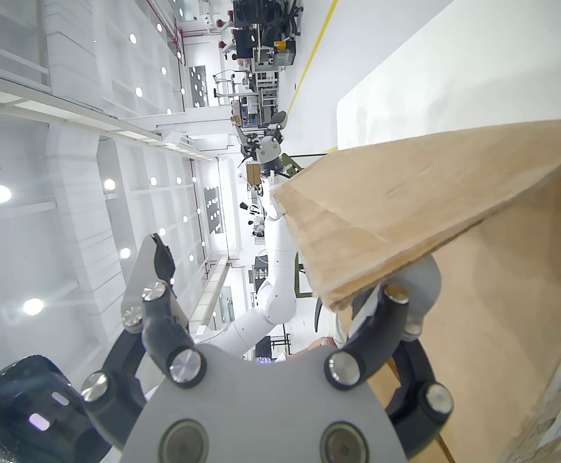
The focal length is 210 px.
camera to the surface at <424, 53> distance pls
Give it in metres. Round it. 0.31 m
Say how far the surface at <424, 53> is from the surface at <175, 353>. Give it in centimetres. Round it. 48 cm
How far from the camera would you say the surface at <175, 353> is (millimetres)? 61 mm
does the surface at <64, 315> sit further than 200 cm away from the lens yes
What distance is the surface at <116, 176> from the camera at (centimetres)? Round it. 491 cm
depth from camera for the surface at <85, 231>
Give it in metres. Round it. 4.26 m
